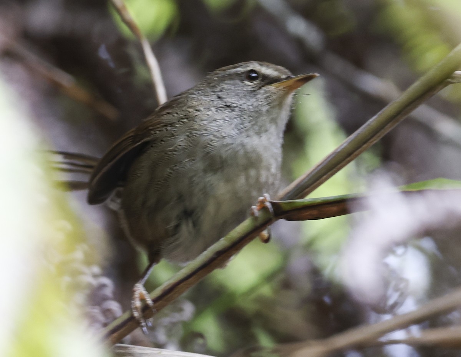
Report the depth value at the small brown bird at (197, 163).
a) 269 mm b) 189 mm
b) 189 mm
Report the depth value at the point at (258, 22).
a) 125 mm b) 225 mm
b) 225 mm
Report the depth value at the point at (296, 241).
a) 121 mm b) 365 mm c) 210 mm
c) 210 mm
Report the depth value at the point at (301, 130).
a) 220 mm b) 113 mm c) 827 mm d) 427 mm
a) 220 mm
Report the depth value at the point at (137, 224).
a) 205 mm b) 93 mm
a) 205 mm
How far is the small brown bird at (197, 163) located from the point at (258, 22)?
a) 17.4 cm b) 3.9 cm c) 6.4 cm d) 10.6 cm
c) 6.4 cm
